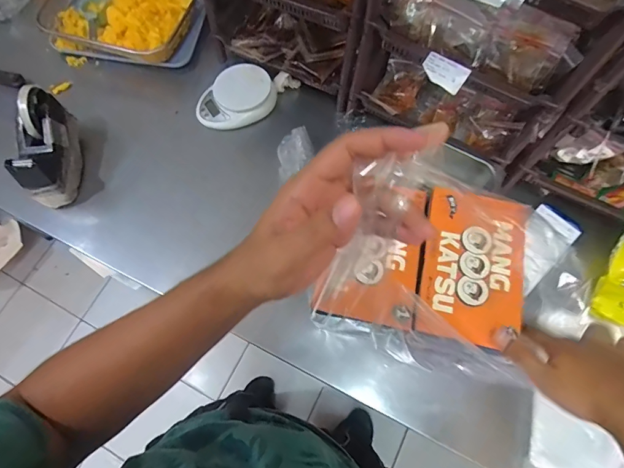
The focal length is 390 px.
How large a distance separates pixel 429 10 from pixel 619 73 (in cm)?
23.7

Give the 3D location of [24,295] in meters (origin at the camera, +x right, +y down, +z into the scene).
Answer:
(-1.218, 0.260, 1.585)

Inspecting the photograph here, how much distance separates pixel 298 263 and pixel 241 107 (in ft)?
1.95

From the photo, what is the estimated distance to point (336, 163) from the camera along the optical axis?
0.784 feet

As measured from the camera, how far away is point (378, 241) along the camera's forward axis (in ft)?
1.50

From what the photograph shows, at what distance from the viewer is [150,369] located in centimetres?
29.0

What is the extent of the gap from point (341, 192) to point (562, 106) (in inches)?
16.17

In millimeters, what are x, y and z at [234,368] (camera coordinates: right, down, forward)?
(-289, 496, 1432)

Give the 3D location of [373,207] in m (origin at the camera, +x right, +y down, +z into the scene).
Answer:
(0.042, -0.019, 0.279)

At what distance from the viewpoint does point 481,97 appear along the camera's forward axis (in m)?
0.72

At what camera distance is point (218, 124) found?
2.429ft

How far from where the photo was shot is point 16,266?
1.53 metres

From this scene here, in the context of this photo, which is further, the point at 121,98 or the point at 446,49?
the point at 121,98

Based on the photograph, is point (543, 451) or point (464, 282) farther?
point (543, 451)

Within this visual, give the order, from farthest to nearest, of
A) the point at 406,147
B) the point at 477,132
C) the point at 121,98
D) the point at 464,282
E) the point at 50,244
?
1. the point at 50,244
2. the point at 121,98
3. the point at 477,132
4. the point at 464,282
5. the point at 406,147

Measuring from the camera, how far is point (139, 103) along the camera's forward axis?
79.8 centimetres

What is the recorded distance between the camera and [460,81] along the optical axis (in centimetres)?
54.4

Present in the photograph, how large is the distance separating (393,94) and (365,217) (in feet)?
1.78

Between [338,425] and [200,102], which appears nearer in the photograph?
[200,102]

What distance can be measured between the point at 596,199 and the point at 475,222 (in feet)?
1.13

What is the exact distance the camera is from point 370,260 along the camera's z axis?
1.481 feet

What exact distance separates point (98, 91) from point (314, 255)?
754mm

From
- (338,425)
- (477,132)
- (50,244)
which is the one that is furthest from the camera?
(50,244)
